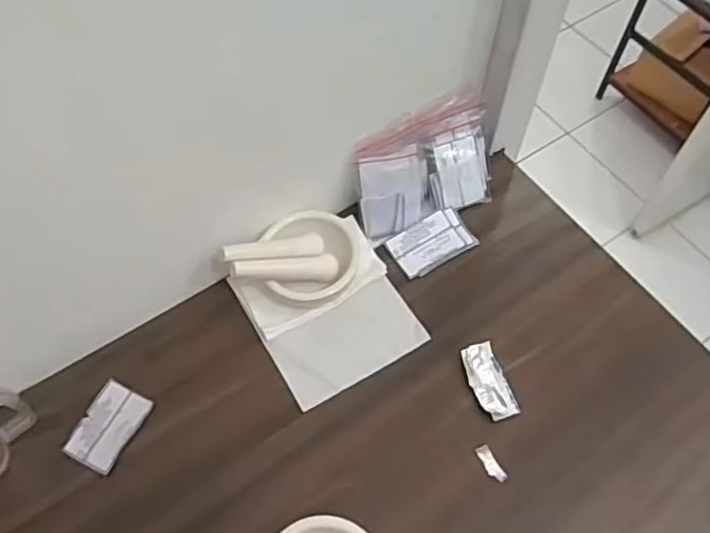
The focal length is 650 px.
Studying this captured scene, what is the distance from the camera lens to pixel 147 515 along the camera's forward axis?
56.0 cm

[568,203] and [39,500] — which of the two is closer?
[39,500]

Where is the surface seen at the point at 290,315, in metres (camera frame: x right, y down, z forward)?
(-0.064, 0.048, 0.649)

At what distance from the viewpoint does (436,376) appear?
613 millimetres

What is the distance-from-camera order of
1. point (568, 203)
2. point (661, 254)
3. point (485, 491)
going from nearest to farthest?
point (485, 491)
point (661, 254)
point (568, 203)

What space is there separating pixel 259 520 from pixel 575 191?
4.832ft

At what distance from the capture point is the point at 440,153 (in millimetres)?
679

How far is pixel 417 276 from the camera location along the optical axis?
2.204ft

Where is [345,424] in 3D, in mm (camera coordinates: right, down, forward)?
(-9, 144, 596)

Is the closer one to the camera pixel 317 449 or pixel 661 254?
pixel 317 449

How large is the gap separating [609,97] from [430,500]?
5.025 ft

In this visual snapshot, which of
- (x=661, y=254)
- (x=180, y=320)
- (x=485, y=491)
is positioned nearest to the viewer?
(x=485, y=491)

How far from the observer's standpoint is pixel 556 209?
0.70m

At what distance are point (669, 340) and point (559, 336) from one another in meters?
0.11

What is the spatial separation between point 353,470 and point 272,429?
3.27 inches

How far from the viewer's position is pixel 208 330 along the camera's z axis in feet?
2.11

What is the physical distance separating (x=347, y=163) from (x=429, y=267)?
0.14 metres

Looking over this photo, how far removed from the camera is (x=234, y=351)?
2.074ft

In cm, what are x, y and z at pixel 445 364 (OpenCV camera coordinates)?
(8.5, 9.3, 61.8)

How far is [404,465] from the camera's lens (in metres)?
0.57

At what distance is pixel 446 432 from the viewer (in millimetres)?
586

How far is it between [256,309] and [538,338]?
0.28m
